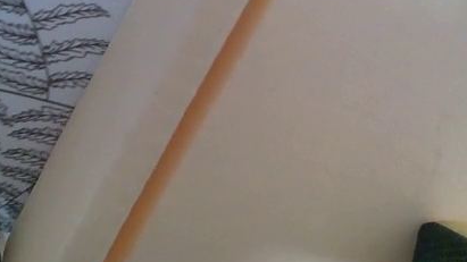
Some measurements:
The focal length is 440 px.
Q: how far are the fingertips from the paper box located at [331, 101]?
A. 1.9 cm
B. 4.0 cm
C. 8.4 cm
B.
